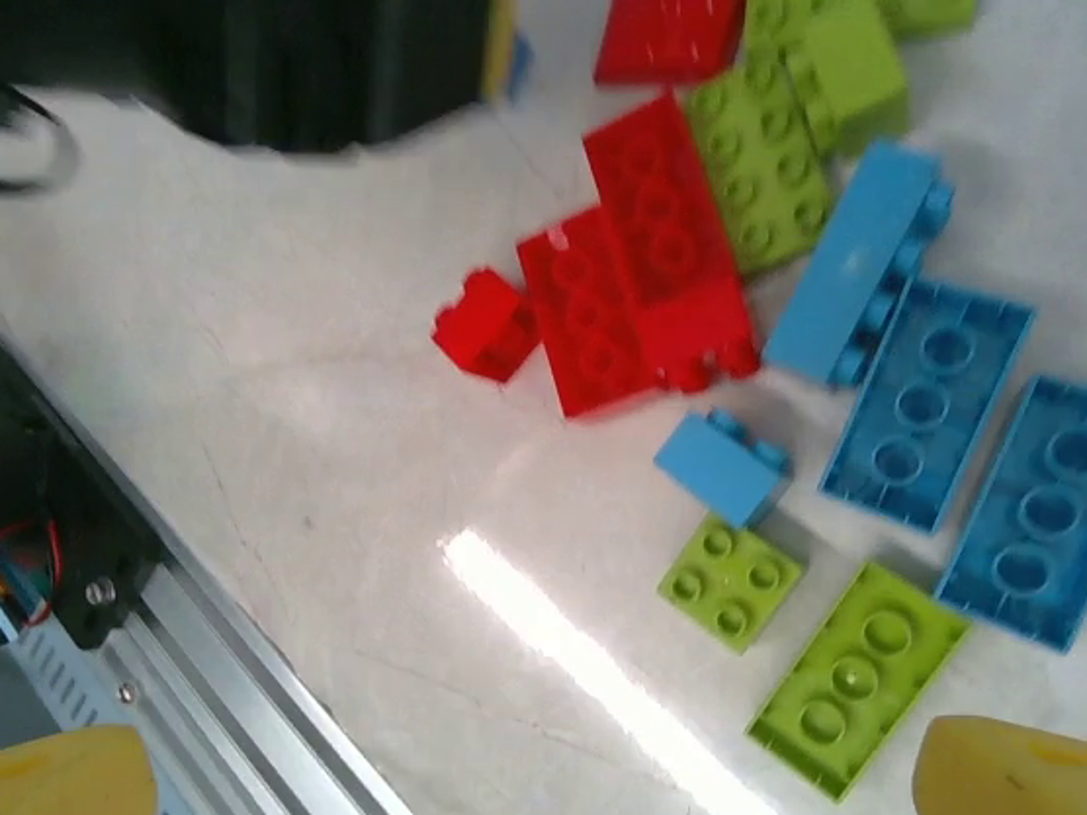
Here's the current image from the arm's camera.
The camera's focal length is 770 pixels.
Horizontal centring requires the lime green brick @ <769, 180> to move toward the left.
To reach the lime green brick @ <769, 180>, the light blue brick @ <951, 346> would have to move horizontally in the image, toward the left.
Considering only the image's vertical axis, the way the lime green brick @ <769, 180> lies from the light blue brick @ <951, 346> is up.
